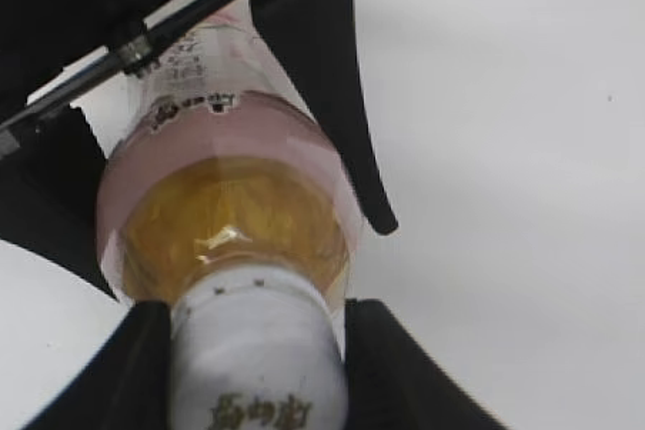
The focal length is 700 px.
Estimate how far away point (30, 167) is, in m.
0.174
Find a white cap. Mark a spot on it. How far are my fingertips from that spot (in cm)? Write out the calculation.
Where the fingertips would meet: at (260, 348), depth: about 12.1 cm
White cap: at (258, 377), depth: about 9.8 cm
Ahead = object depth - fingertip depth = 9.8 - 12.1 = -2.3 cm
Right of the fingertips: about 0.0 cm
Down from the fingertips: about -0.1 cm
Straight-line distance = sqrt(ahead^2 + right^2 + down^2) = sqrt((-2.3)^2 + 0.0^2 + (-0.1)^2) = 2.3 cm
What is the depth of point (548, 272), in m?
0.337
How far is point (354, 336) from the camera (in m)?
0.104
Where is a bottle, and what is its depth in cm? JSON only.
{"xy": [230, 219], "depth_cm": 12.5}
